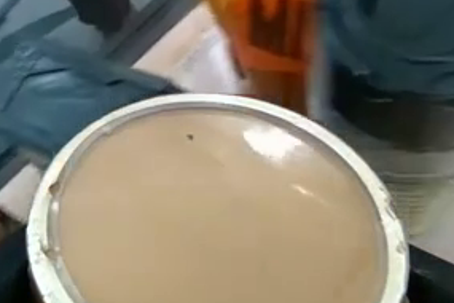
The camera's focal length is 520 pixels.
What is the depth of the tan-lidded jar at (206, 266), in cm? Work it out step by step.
Real size ≈ 5.7 cm
Opposite edges: (29, 266), (408, 266)
Size in pixels = 408 − 29 = 379 px
Depth = focal length × real size ÷ size in pixels = 520 × 5.7 ÷ 379 = 7.8 cm
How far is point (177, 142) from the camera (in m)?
0.093
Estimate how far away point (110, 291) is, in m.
0.074
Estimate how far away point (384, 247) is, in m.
0.079
